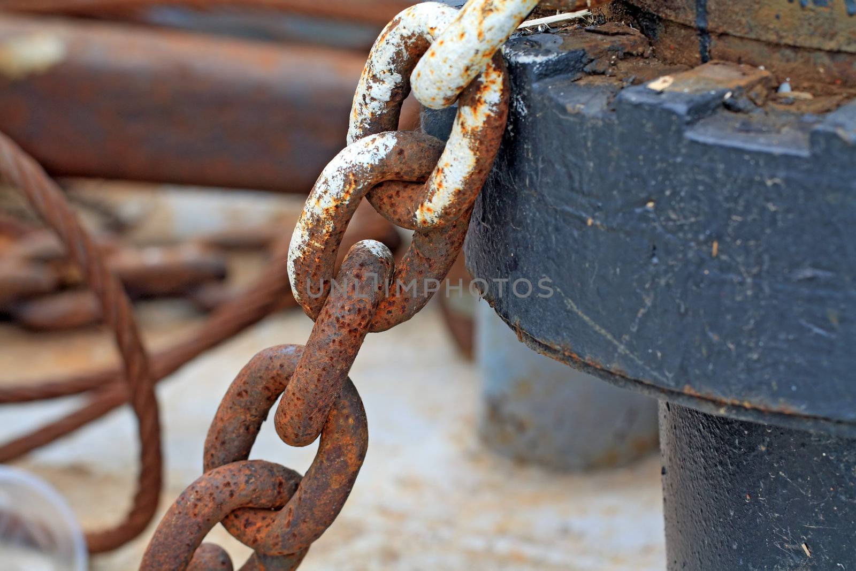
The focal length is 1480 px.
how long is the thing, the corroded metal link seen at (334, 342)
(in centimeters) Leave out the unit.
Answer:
9.5
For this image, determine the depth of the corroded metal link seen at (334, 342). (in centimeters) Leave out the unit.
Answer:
63.3
